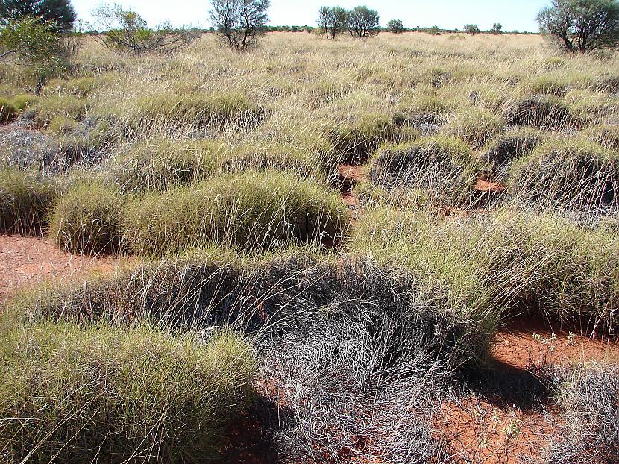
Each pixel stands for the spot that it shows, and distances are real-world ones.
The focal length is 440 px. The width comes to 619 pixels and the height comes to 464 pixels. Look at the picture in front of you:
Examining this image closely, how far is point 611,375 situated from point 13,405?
2.82 meters

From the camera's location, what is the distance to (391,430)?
217cm

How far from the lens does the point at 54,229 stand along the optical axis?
13.3 feet

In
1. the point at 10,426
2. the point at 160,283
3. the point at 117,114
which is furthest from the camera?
the point at 117,114

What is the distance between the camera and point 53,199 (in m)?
4.46

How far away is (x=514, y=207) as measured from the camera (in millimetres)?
3984

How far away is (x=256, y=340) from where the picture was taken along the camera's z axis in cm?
268

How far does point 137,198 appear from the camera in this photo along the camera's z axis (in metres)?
4.32

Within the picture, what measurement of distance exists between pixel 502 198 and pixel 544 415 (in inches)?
123

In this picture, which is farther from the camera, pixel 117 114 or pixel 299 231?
pixel 117 114

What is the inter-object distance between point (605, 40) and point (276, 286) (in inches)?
673

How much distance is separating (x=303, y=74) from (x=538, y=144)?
600 centimetres

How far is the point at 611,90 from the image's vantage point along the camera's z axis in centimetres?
895

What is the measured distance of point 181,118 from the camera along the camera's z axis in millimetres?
6598

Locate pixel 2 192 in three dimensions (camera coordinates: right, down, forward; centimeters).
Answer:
(-303, -39, 434)

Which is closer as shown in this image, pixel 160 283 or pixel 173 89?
pixel 160 283

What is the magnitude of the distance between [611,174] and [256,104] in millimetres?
5170

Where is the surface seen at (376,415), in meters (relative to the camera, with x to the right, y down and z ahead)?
(0.35, 0.95, 2.27)

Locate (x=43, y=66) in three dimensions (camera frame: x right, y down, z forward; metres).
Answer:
(-5.86, -3.66, 9.69)

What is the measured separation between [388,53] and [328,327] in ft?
45.6

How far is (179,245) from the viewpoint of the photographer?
143 inches

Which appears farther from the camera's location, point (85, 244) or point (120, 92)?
point (120, 92)

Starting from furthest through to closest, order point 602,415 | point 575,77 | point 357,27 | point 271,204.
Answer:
point 357,27 > point 575,77 > point 271,204 > point 602,415
